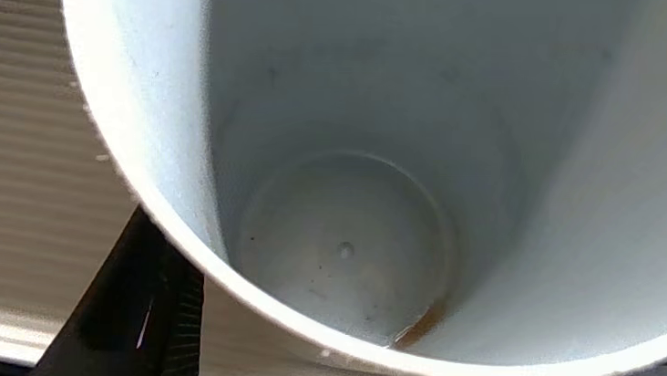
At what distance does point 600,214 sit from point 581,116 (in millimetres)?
18

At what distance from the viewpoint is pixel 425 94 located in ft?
0.44

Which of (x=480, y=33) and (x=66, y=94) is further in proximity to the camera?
(x=66, y=94)

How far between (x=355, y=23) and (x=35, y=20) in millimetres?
133

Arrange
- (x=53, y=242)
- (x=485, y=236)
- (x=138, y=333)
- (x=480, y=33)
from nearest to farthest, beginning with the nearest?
(x=138, y=333), (x=480, y=33), (x=485, y=236), (x=53, y=242)

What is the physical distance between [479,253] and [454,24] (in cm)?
5.3

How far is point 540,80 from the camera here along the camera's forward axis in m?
0.11

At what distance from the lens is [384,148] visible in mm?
158

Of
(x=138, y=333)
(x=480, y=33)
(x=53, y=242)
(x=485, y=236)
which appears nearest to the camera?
(x=138, y=333)

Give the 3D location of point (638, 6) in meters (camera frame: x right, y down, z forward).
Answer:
(0.042, -0.025, 0.083)

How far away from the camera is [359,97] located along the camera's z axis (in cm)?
14.3

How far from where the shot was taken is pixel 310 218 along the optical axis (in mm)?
159

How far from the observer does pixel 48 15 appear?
0.659ft

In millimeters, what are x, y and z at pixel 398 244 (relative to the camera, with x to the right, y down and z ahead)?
(17, 15, 157)

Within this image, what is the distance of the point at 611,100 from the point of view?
91mm

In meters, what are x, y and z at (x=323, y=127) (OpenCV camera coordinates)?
(-0.003, -0.015, 0.153)

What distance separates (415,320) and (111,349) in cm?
8.9

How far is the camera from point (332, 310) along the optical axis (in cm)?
15.3

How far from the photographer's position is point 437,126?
0.14 m

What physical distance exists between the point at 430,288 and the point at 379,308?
14 millimetres

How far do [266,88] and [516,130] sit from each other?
53mm

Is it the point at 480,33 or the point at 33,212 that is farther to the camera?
the point at 33,212

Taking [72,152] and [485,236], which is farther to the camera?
[72,152]
